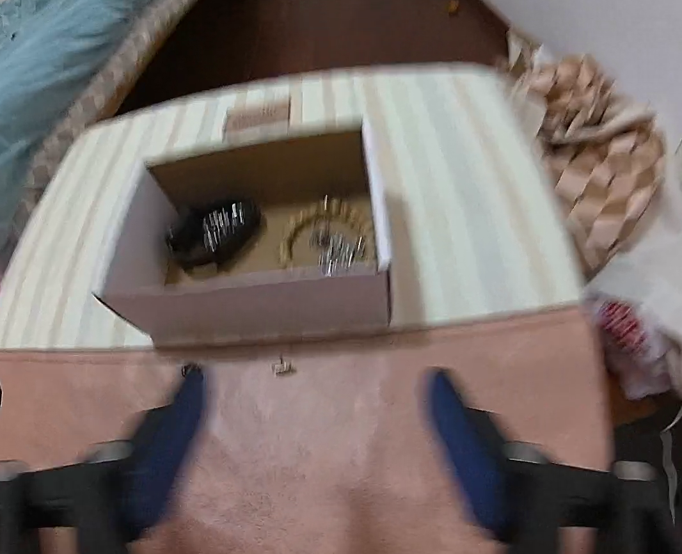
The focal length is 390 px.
Input: How far is the pink mat at pixel <320, 444> away from the surface at <102, 274>? (Unit: m)
Output: roughly 0.173 meters
Input: How far is the surface at <204, 524> away from the open white cardboard box at pixel <256, 300>? (Unit: m)
Output: roughly 0.147 meters
Input: How far is the small brown plaque at pixel <259, 115> away from the small earring at pixel <283, 366>? (Unit: m)
Output: roughly 0.277 meters
Input: How far is the surface at <161, 383> away from the surface at <20, 361>? (Unit: m)
Output: roughly 0.179 meters
Input: How far is the surface at <520, 469> away from the surface at <23, 175>? (Unit: m)
Output: roughly 0.634 meters
Input: I need to know: is the small brown plaque at pixel <259, 115> nearer the camera than the small earring at pixel <283, 366> is? Return a boolean.
Output: false
